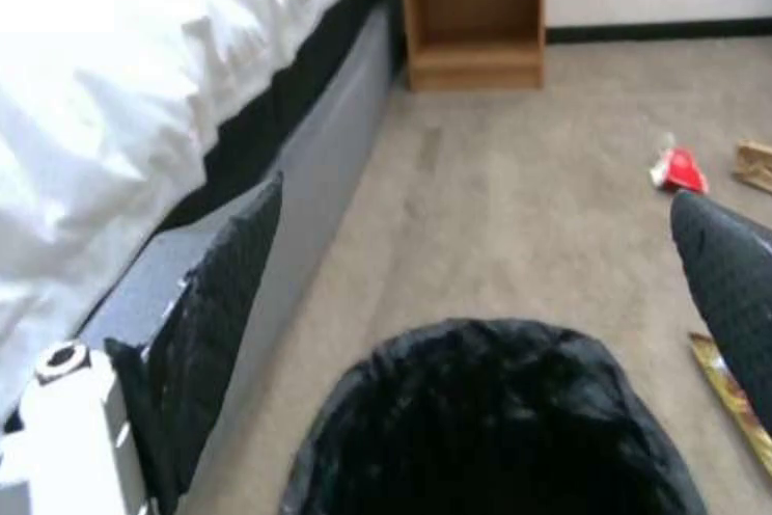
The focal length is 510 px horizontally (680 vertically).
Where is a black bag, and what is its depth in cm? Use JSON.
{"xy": [474, 426], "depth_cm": 42.5}
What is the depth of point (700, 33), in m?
1.651
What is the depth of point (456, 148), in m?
1.249
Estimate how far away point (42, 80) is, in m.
0.355
